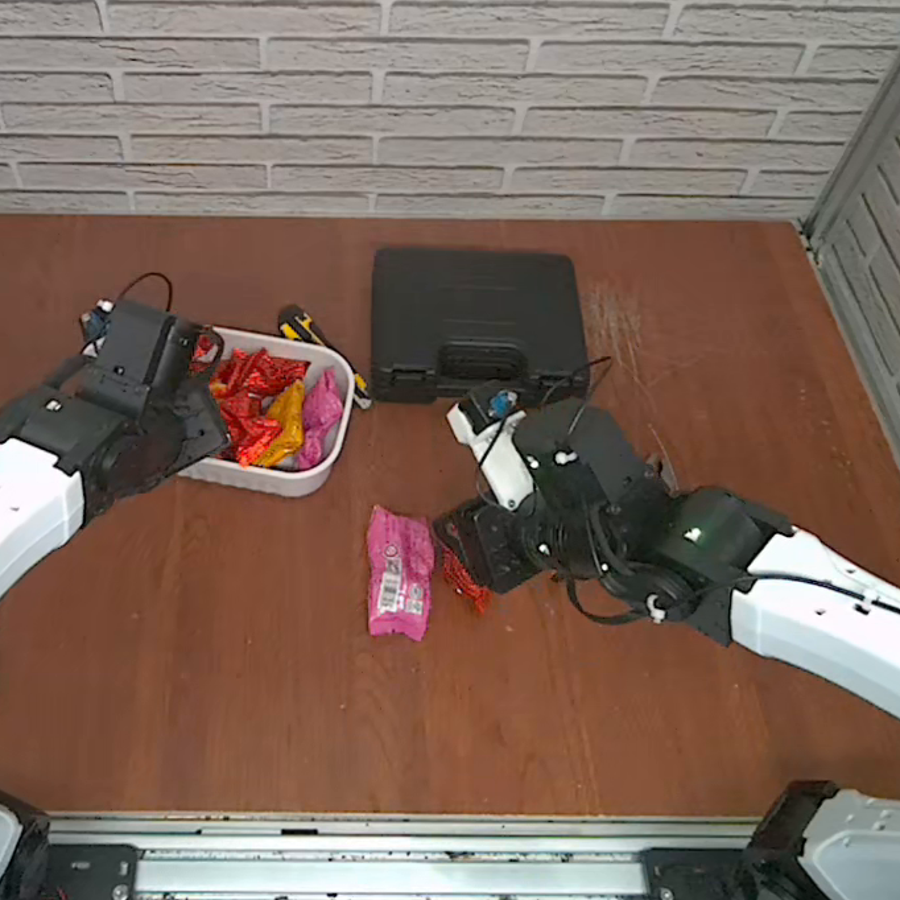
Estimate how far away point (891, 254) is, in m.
1.134
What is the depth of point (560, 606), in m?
0.915
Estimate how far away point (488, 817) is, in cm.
80.6
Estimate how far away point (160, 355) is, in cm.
65.2
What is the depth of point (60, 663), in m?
0.875
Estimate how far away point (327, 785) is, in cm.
81.8
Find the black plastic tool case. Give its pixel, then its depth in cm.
(446, 322), 107.6 cm
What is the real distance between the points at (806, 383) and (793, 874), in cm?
57.6
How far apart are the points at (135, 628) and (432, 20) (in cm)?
70.7
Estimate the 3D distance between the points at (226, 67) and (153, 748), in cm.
70.9
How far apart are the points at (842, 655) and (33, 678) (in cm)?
66.9
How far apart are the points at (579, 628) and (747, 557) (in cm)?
38.3
